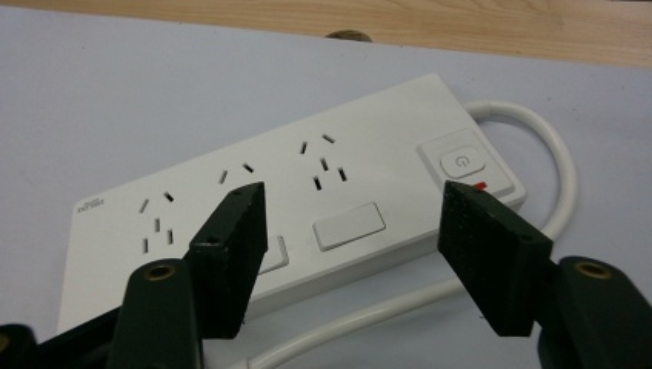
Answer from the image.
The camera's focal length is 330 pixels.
How wide does the hand have to open to take the power button?
=> around 1.7 centimetres
